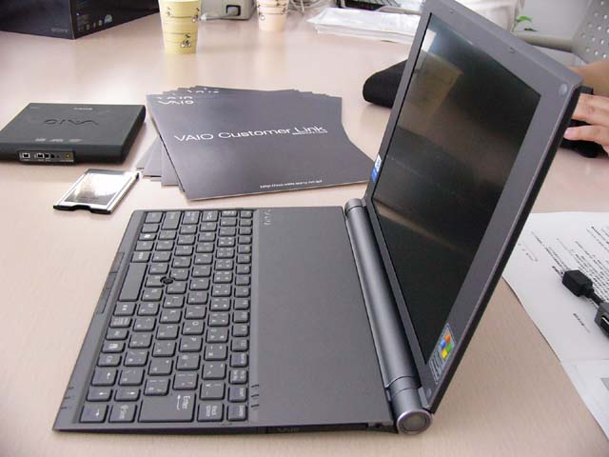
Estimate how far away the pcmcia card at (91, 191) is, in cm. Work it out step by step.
Edges: (53, 206), (139, 173)
Physical size ~ 8.8 cm
Size in the image = sqrt((139 - 53)**2 + (206 - 173)**2) = 92 px
Focal length ~ 620 px
Distance = focal length * physical size / size in the image = 620 * 8.8 / 92 = 59.3 cm
